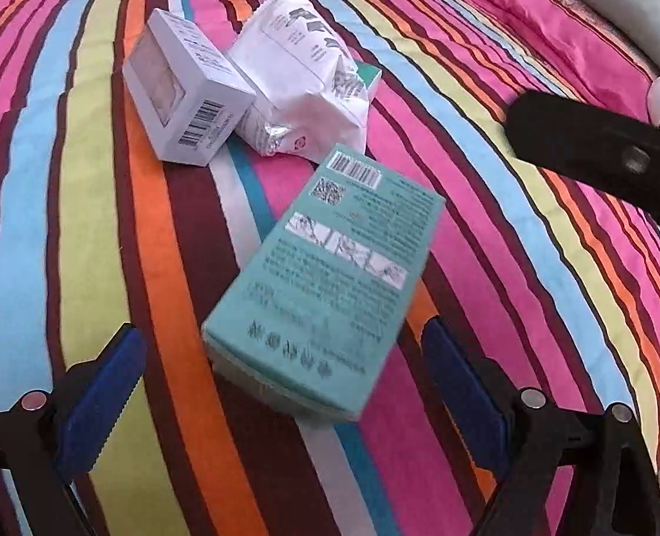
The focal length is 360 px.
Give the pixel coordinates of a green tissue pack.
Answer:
(368, 76)

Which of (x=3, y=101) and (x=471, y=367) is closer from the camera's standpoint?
(x=471, y=367)

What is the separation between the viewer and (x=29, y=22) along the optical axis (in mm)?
198

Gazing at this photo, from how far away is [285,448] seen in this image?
11.4cm

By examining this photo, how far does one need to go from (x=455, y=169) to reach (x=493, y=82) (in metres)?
0.174

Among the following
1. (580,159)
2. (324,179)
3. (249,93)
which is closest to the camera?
(580,159)

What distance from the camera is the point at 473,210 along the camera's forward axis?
0.192m

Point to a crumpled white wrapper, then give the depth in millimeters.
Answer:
(301, 79), 139 millimeters

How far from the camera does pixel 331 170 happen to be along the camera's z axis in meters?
0.119

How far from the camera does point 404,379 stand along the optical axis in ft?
0.451

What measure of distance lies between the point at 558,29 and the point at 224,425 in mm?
668

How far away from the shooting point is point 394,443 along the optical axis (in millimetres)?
124

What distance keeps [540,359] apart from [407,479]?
0.297ft

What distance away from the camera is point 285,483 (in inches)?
4.26

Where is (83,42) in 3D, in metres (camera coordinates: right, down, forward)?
(-0.191, -0.176, 0.194)

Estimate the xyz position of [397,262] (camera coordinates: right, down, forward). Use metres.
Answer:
(0.020, -0.002, 0.106)

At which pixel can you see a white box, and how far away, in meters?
[186,87], 0.129 meters

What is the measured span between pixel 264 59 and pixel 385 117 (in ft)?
0.306

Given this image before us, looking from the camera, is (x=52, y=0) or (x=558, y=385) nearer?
(x=558, y=385)

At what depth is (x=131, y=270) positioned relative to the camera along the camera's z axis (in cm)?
12.9

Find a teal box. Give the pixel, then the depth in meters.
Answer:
[324, 285], 0.097 meters
